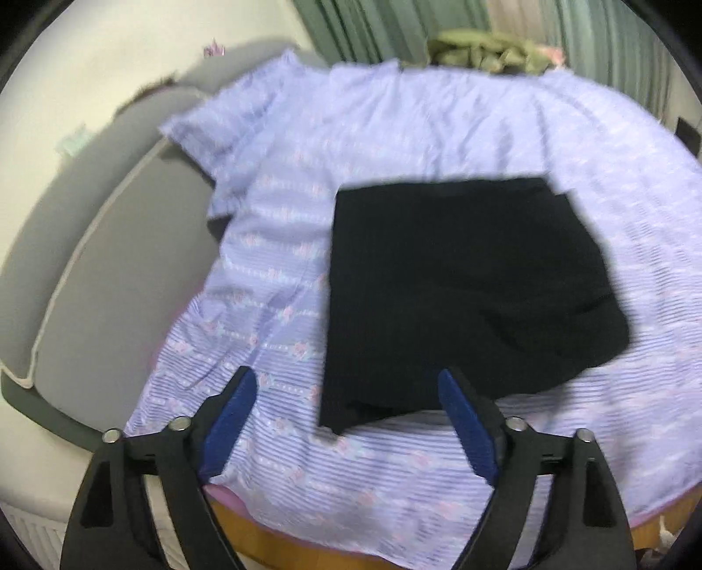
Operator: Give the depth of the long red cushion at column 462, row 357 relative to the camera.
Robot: I can't spot any long red cushion.
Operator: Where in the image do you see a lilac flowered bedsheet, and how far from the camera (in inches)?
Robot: column 395, row 131, 17.5 in
